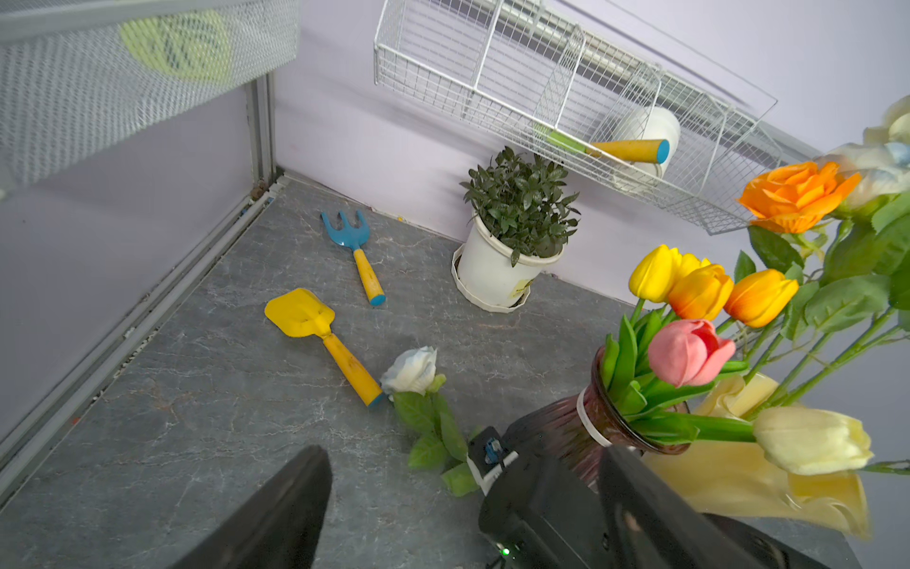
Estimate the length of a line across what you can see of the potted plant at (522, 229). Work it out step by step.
Real size ≈ 16.2 cm
Edge pixels: (473, 227), (574, 232)
Size in the image = √((574 - 473)² + (232 - 227)²) = 101 px
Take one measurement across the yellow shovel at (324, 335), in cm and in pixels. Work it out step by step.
Real size ≈ 17.1 cm
Edge pixels: (279, 296), (372, 377)
Size in the image = √((372 - 279)² + (377 - 296)²) = 123 px
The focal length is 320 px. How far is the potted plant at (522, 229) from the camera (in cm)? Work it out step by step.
Distance from the camera = focal length · real size / size in the image = 320 · 16.2 / 101 = 51.3 cm
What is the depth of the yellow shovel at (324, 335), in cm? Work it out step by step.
Distance from the camera = focal length · real size / size in the image = 320 · 17.1 / 123 = 44.5 cm
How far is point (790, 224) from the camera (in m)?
0.291
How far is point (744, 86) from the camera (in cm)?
48.4
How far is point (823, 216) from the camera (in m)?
0.289
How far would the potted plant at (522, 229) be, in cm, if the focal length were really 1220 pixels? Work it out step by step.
Distance from the camera = focal length · real size / size in the image = 1220 · 16.2 / 101 = 195.7 cm
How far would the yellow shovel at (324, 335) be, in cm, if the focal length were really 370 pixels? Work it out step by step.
Distance from the camera = focal length · real size / size in the image = 370 · 17.1 / 123 = 51.4 cm
